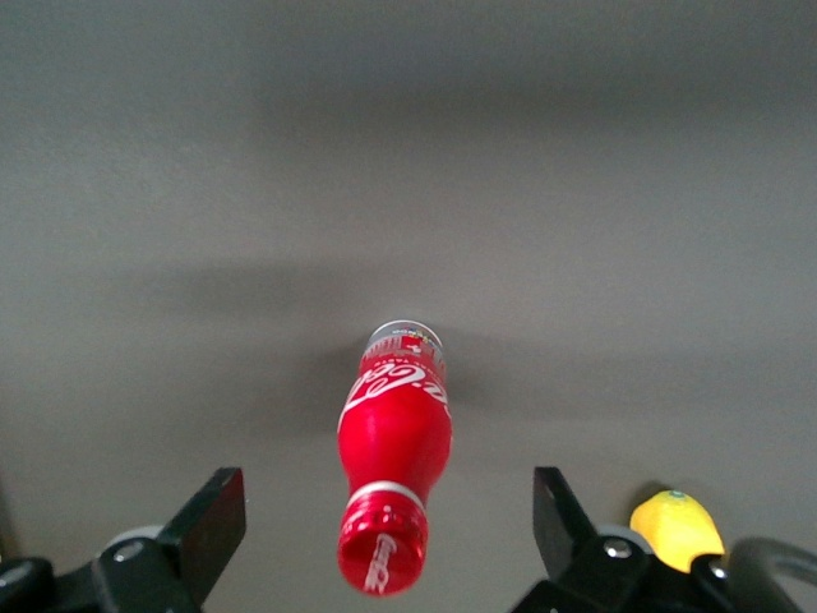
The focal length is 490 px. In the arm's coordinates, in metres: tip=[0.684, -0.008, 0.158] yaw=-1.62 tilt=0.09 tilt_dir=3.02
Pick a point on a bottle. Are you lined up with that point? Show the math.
Bottle: pixel (393, 436)
Going straight down, the gripper lands at: (387, 444)
Offset right in the picture ≈ 0.001 m
Offset up in the picture ≈ -0.001 m
Picture right, in the arm's axes = (cos(yaw), sin(yaw)) = (cos(-1.62), sin(-1.62)) = (-0.049, -0.999)
Picture up, in the arm's axes = (-sin(yaw), cos(yaw)) = (0.999, -0.049)
Move = offset right × picture right + offset up × picture up = 0.001 × (-0.049, -0.999) + (-0.001) × (0.999, -0.049) = (-0.001, -0.001) m
New position = tip + move = (0.684, -0.008) + (-0.001, -0.001) = (0.683, -0.009) m
Distance to move = √((-0.001)² + (-0.001)²) = 0.001 m
Lined up (within 0.02 m)? 0.001 < 0.02, so yes
